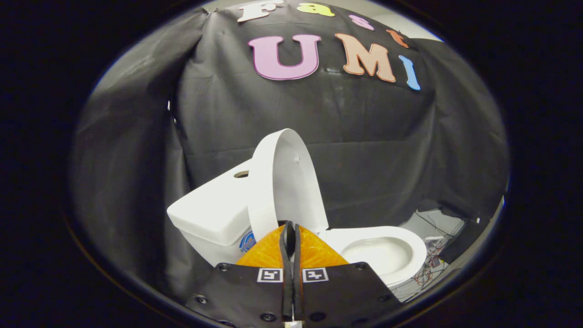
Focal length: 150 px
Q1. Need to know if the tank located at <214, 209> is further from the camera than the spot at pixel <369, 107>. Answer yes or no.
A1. No

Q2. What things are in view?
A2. A white toilet, a black cloth backdrop, colourful letters, a gripper with orange fingers and black-and-white square markers, and some wires on the right.

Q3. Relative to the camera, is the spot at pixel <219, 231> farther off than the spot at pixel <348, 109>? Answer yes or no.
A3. No

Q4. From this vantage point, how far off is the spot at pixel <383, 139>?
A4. 25.8 inches

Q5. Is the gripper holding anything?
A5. The gripper's fingers are close together, with nothing visibly held between them.

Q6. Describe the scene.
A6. A fisheye view shows a white toilet with its lid raised in front of a black cloth backdrop. Colourful letters on the backdrop spell "Fast UMI". A black gripper with orange fingers reaches in from the bottom of the view.

